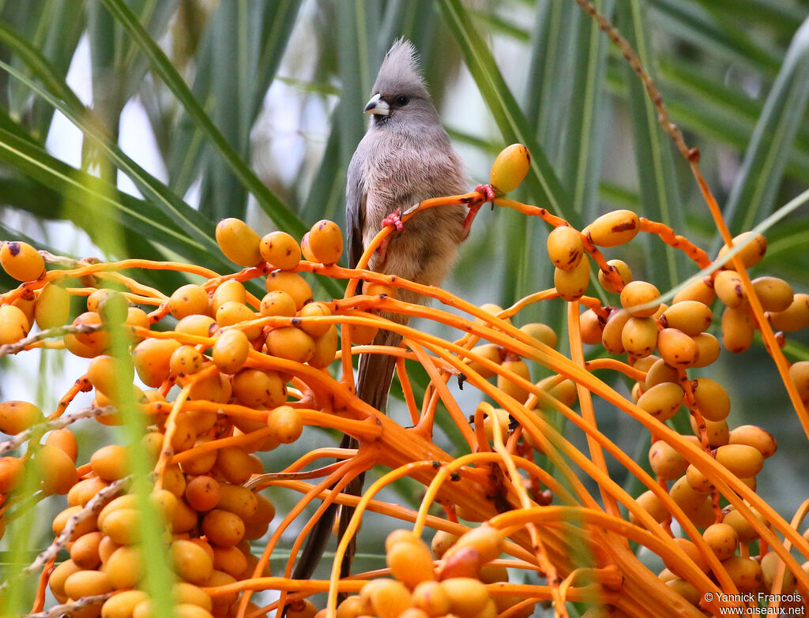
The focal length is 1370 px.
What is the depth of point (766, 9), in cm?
131.6
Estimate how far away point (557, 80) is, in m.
1.179
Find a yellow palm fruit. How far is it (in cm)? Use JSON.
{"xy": [613, 229], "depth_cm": 89.4}
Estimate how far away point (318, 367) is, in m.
0.873
